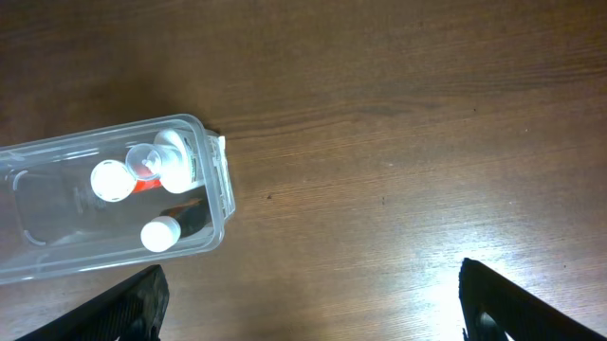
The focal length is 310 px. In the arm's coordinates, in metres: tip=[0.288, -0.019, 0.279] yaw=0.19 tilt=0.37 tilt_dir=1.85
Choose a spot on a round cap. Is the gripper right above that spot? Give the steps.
Round cap: at (112, 180)
Where the gripper would land: (310, 183)
Error right in the image ≈ -0.160 m
Error up in the image ≈ 0.016 m
Image right, in the arm's axes = (cos(yaw), sin(yaw)) = (cos(0.19), sin(0.19)) = (0.982, 0.189)
Image up, in the arm's axes = (-sin(yaw), cos(yaw)) = (-0.189, 0.982)
Move = error right × image right + error up × image up = -0.160 × (0.982, 0.189) + 0.016 × (-0.189, 0.982) = (-0.160, -0.015) m
Goal = tip + move = (0.288, -0.019) + (-0.160, -0.015) = (0.128, -0.034) m
Length of the move = √((-0.160)² + (-0.015)²) = 0.161 m
Lined up (within 0.02 m)? 0.161 ≥ 0.02, so no
